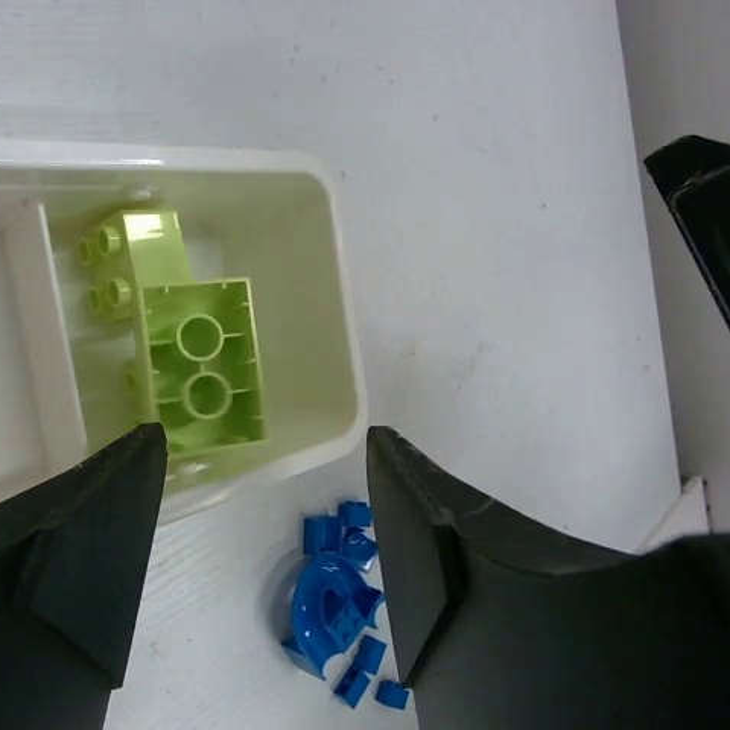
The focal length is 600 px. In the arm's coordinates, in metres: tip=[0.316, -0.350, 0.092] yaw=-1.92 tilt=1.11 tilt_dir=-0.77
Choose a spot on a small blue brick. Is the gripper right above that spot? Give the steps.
Small blue brick: at (396, 700)
Where the gripper would land: (199, 434)
Error right in the picture ≈ 0.141 m
Error up in the picture ≈ -0.140 m
Picture right, in the arm's axes = (cos(yaw), sin(yaw)) = (cos(-1.92), sin(-1.92)) = (-0.342, -0.940)
Picture up, in the arm's axes = (-sin(yaw), cos(yaw)) = (0.940, -0.342)
Move = error right * picture right + error up * picture up = 0.141 * (-0.342, -0.940) + (-0.140) * (0.940, -0.342) = (-0.180, -0.085) m
Goal = tip + move = (0.316, -0.350) + (-0.180, -0.085) = (0.136, -0.435) m
Distance to move = sqrt((-0.180)^2 + (-0.085)^2) = 0.199 m
Lined up (within 0.02 m)? 0.199 >= 0.02, so no
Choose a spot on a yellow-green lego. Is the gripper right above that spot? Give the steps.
Yellow-green lego: at (193, 373)
Where the gripper would land: (199, 434)
Error right in the picture ≈ -0.002 m
Error up in the picture ≈ 0.018 m
Picture right, in the arm's axes = (cos(yaw), sin(yaw)) = (cos(-1.92), sin(-1.92)) = (-0.342, -0.940)
Picture up, in the arm's axes = (-sin(yaw), cos(yaw)) = (0.940, -0.342)
Move = error right * picture right + error up * picture up = -0.002 * (-0.342, -0.940) + 0.018 * (0.940, -0.342) = (0.018, -0.004) m
Goal = tip + move = (0.316, -0.350) + (0.018, -0.004) = (0.334, -0.354) m
Distance to move = sqrt(0.018^2 + (-0.004)^2) = 0.018 m
Lined up (within 0.02 m)? 0.018 < 0.02, so yes
